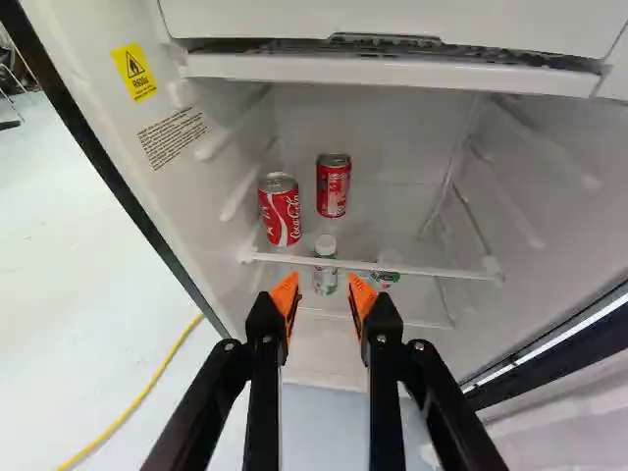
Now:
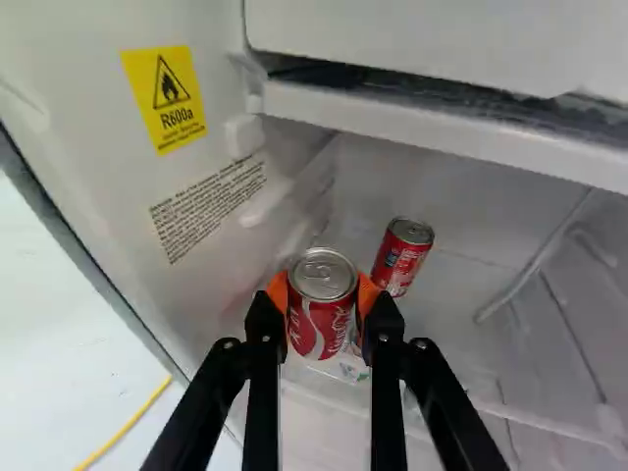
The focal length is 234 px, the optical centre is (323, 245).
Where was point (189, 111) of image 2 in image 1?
[145, 78]
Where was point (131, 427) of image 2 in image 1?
[154, 379]
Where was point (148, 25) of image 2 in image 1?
[118, 35]
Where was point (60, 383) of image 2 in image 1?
[81, 362]
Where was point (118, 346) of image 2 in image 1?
[126, 325]
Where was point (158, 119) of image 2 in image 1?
[131, 83]
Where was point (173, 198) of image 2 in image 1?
[147, 129]
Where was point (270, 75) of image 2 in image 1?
[190, 51]
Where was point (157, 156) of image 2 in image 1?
[134, 103]
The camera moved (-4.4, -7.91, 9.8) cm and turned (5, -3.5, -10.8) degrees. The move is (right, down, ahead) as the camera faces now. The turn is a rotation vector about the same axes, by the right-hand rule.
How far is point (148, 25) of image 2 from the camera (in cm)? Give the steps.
Same point in image 1: (118, 35)
Lens distortion: too large to triangulate
Estimated depth ~ 7.4 cm
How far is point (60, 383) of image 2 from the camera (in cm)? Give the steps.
Same point in image 1: (81, 362)
Lens distortion: too large to triangulate
Estimated depth ~ 51.6 cm
